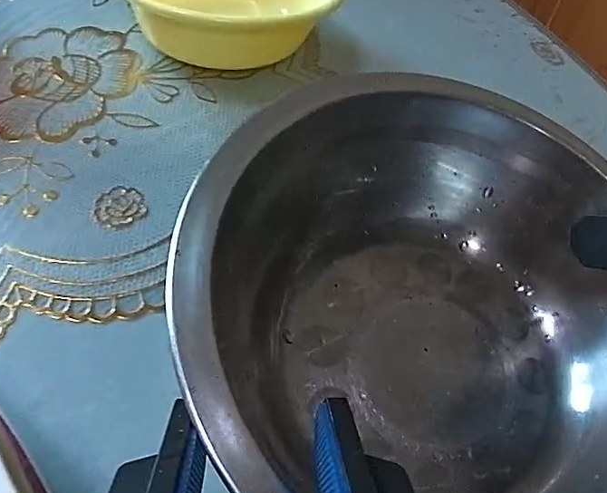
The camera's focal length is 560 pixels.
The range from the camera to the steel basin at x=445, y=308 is 19.7 cm.
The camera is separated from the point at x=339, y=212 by 19.1 cm.
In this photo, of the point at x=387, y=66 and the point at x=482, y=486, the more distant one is the point at x=387, y=66.
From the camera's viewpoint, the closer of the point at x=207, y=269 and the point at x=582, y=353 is the point at x=207, y=269.
